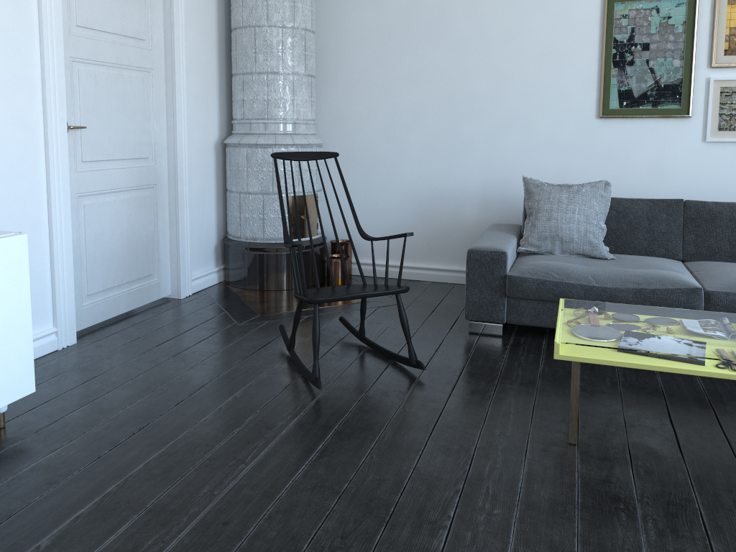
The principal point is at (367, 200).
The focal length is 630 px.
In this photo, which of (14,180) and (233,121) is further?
(233,121)

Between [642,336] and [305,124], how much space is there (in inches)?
312

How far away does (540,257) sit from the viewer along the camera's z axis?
3.69 m

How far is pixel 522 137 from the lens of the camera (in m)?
4.44

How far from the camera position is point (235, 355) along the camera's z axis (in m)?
3.16

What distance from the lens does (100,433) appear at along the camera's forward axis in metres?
2.33

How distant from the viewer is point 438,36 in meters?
4.55

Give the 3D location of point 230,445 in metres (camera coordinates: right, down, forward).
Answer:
(-0.49, 0.87, 2.26)

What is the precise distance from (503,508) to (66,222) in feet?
8.16

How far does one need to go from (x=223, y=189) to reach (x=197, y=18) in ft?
4.02

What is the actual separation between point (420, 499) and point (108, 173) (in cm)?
258

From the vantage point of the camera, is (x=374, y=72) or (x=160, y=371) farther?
(x=374, y=72)

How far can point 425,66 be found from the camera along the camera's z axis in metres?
4.60

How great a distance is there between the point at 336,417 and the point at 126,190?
205 centimetres

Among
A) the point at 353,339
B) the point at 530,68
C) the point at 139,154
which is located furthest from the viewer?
the point at 530,68

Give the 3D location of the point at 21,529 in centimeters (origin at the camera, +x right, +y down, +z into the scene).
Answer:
(-97, 92, 178)

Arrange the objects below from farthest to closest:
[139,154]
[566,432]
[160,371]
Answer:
[139,154] > [160,371] > [566,432]

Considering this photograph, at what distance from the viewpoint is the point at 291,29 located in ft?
14.3

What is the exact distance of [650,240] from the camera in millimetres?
3829

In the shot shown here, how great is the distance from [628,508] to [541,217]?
2087 mm

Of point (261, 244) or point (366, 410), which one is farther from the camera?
point (261, 244)

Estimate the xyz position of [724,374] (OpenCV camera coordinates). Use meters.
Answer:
(1.14, 0.56, 2.03)

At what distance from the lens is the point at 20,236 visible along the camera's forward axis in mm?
2322
